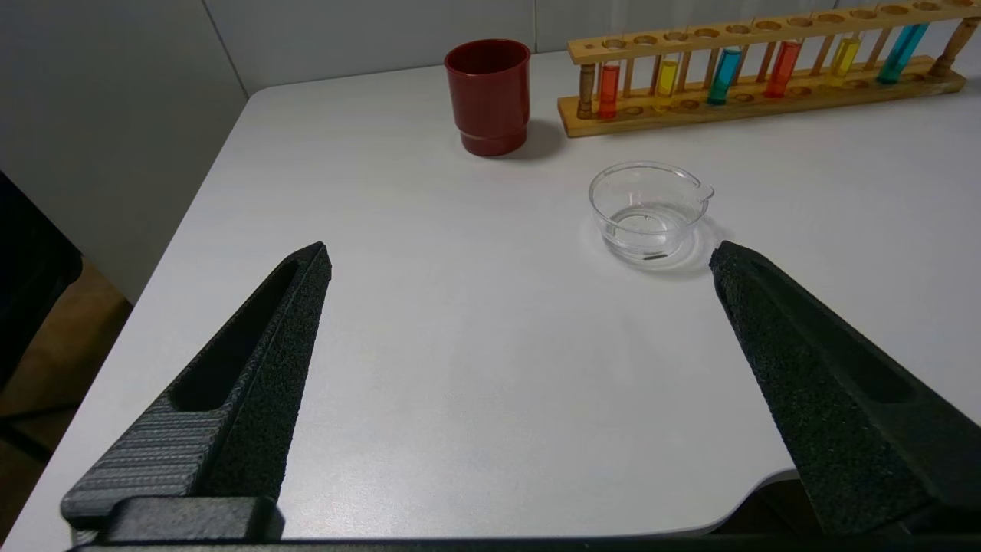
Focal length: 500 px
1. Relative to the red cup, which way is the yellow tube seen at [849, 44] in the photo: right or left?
right
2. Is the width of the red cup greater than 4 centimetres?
yes
